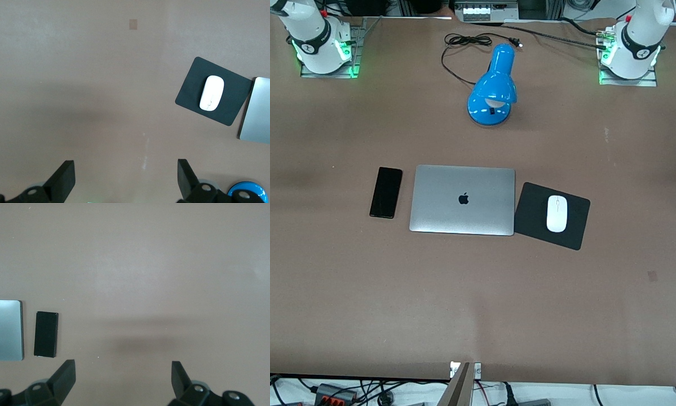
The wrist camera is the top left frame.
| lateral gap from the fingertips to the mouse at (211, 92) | Right: 9.3 in. |
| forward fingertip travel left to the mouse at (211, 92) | 14.6 in. |
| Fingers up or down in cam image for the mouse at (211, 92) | Up. |
